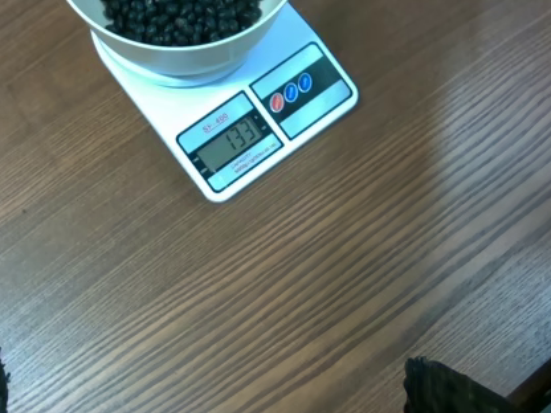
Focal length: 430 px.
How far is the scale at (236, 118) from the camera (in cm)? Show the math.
Physical size ≈ 15.0 cm
Opposite edges: (152, 125), (298, 16)
Size in the image = √((298 − 152)² + (125 − 16)²) = 182 px
Distance = focal length × physical size ÷ size in the image = 430 × 15.0 ÷ 182 = 35.4 cm
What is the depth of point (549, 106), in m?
0.362
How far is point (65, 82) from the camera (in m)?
0.362
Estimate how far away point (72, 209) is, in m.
0.344
